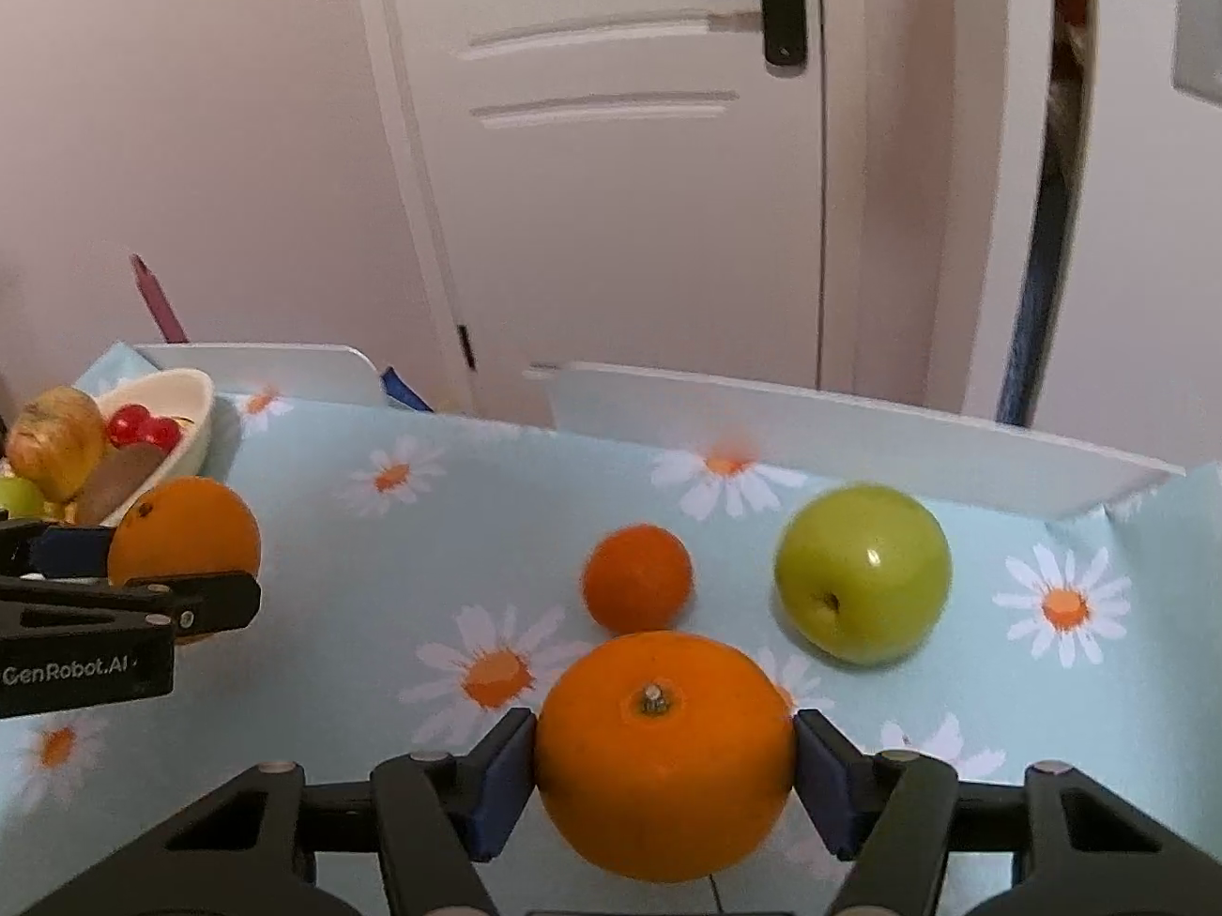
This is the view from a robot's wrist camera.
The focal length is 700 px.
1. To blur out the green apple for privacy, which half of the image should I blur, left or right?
right
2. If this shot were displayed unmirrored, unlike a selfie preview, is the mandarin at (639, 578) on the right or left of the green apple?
left
